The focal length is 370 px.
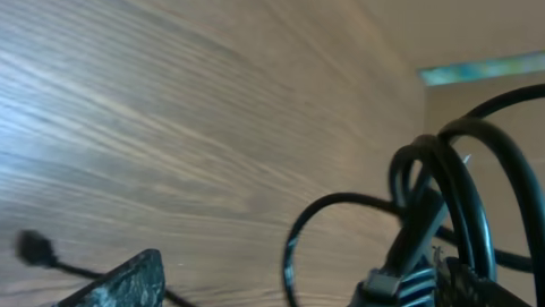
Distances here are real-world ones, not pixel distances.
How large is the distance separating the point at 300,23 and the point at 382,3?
0.234 metres

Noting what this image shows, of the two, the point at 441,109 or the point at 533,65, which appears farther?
the point at 441,109

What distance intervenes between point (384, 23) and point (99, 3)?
0.580 m

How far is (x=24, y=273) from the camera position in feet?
1.009

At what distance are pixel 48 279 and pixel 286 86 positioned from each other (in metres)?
0.358

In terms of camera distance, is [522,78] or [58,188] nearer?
[58,188]

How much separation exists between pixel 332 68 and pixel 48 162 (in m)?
0.448

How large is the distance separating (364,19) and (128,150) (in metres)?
0.539

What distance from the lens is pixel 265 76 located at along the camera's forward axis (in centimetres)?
50.7

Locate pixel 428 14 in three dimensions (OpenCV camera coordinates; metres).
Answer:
(0.311, -0.278, 0.697)

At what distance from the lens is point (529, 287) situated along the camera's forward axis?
0.669 m

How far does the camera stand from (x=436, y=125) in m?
0.895

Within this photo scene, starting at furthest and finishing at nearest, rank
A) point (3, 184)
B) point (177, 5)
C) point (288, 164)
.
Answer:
point (288, 164), point (177, 5), point (3, 184)

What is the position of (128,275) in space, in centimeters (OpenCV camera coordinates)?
(-3.1, 2.7, 8.4)

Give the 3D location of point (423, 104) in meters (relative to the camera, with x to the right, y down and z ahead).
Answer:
(0.394, -0.127, 0.925)

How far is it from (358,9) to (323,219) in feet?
1.336

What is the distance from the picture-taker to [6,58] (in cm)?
30.1

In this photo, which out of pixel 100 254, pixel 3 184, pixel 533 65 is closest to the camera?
pixel 3 184

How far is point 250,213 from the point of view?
48.1 cm

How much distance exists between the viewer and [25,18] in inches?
12.21

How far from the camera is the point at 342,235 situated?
0.631m

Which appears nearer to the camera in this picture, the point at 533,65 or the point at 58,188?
the point at 58,188

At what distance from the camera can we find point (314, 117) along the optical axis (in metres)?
0.584
